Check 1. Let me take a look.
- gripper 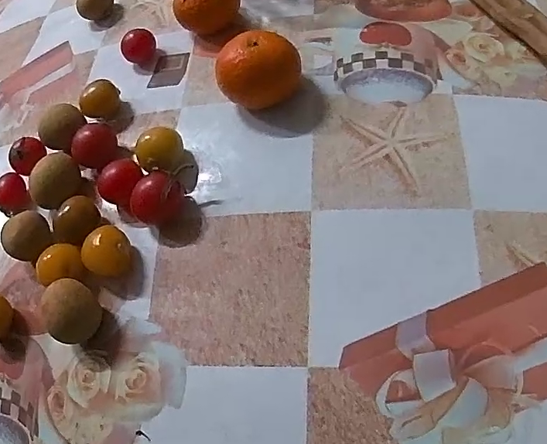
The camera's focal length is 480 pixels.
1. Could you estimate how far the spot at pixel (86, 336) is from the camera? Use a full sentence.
The spot at pixel (86, 336) is at a depth of 17.8 cm.
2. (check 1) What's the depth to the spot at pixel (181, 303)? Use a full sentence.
Along the camera's viewing axis, the spot at pixel (181, 303) is 18.6 cm out.
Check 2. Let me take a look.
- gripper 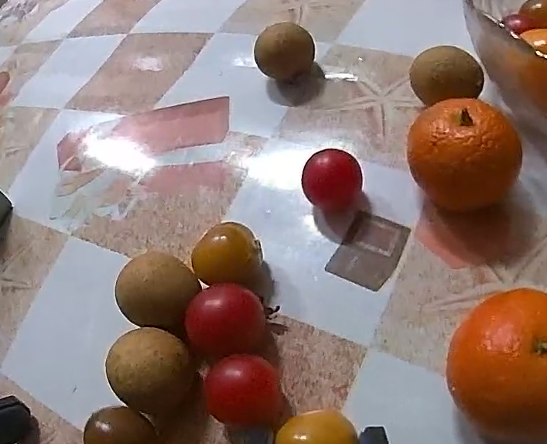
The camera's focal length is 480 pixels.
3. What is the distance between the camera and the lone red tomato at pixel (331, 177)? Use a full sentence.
Relative to the camera, the lone red tomato at pixel (331, 177) sits at a depth of 14.7 cm.
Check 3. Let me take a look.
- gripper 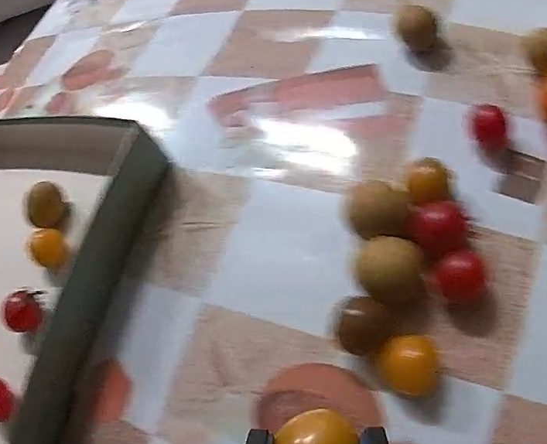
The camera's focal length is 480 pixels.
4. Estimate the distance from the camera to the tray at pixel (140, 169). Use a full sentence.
The distance between the camera and the tray at pixel (140, 169) comes out to 23.0 cm.
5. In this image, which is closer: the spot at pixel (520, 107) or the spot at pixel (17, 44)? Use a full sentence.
From the camera's viewpoint, the closer of the spot at pixel (520, 107) and the spot at pixel (17, 44) is the spot at pixel (520, 107).
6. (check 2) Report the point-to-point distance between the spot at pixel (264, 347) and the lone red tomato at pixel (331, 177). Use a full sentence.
A string stretched from the spot at pixel (264, 347) to the lone red tomato at pixel (331, 177) would measure 5.6 cm.
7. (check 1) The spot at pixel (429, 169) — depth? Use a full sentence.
The distance from the camera to the spot at pixel (429, 169) is 19.3 cm.
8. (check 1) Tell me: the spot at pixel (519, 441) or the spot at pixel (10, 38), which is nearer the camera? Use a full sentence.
The spot at pixel (519, 441) and the spot at pixel (10, 38) differ in depth, and the closer of them is the spot at pixel (519, 441).
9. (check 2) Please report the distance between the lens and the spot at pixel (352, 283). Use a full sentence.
The distance from the camera to the spot at pixel (352, 283) is 14.3 cm.
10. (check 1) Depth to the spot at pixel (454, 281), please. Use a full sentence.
The z-distance from the camera to the spot at pixel (454, 281) is 17.0 cm.
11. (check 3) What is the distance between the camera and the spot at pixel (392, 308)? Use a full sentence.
The camera is separated from the spot at pixel (392, 308) by 17.0 cm.
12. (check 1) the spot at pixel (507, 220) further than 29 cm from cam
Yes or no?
no
